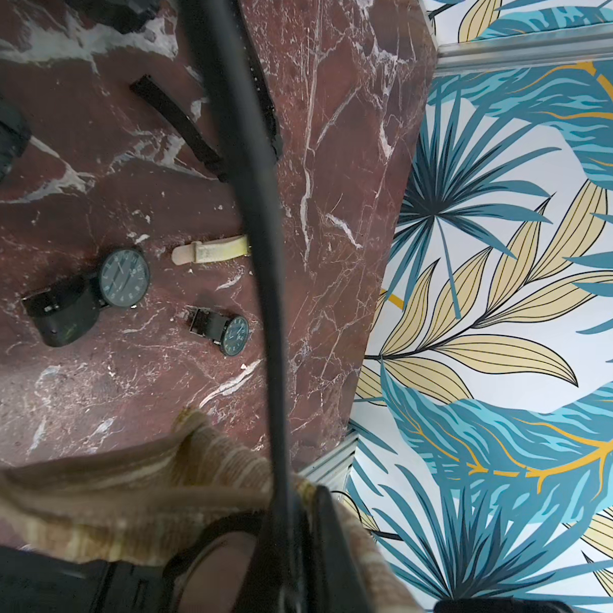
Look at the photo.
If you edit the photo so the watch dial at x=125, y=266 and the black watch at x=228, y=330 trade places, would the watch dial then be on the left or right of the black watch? right
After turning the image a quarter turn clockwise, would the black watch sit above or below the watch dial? below
